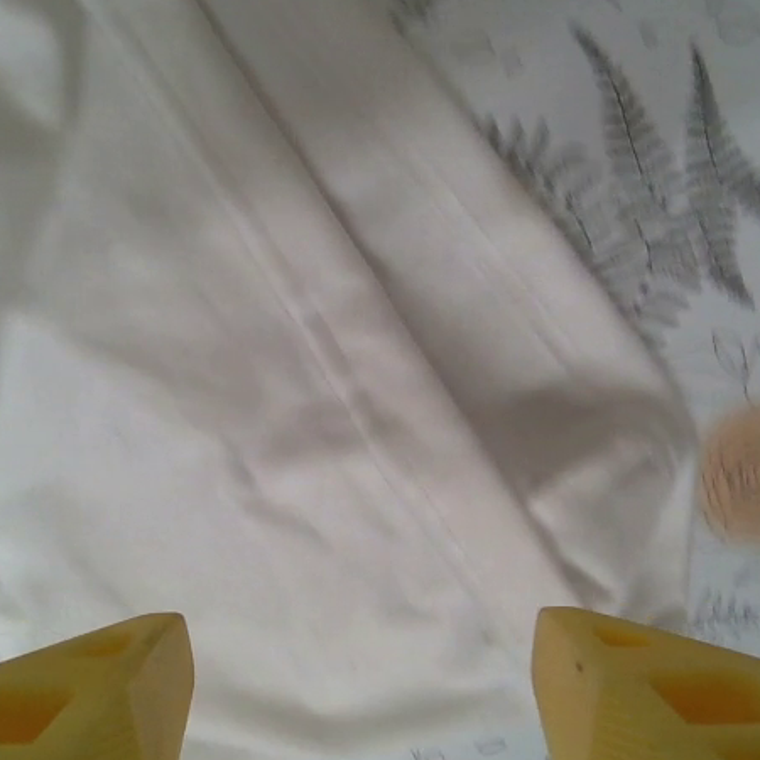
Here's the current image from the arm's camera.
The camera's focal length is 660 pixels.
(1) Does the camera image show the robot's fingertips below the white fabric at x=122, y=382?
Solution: Yes.
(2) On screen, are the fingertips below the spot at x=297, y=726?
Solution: No.
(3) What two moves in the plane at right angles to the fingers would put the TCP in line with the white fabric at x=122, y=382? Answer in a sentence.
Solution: To line the gripper up with the white fabric at x=122, y=382, it should move 0.060 m to the left and 0.003 m up.
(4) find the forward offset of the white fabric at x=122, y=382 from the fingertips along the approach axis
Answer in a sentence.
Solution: Moving straight along its axis, the tool tip reaches the level of the white fabric at x=122, y=382 after 0.084 m.
